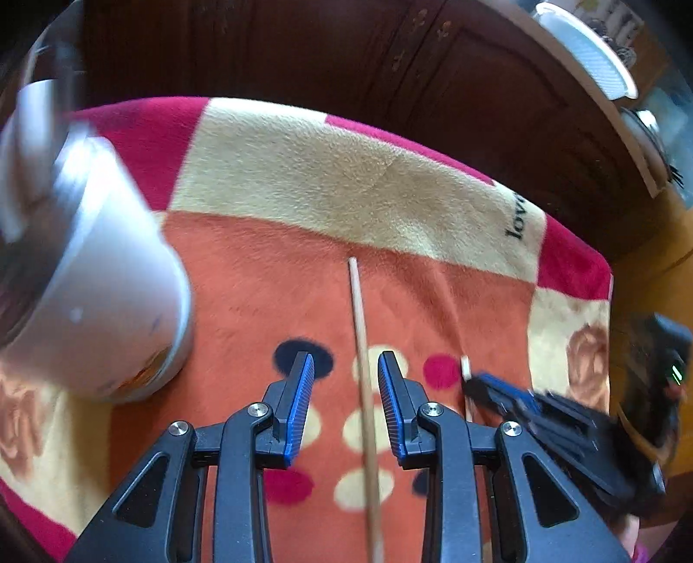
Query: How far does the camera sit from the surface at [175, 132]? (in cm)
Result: approximately 14.6 cm
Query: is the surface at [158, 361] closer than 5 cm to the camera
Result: no
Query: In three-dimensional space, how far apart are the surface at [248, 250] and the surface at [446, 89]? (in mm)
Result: approximately 529 mm
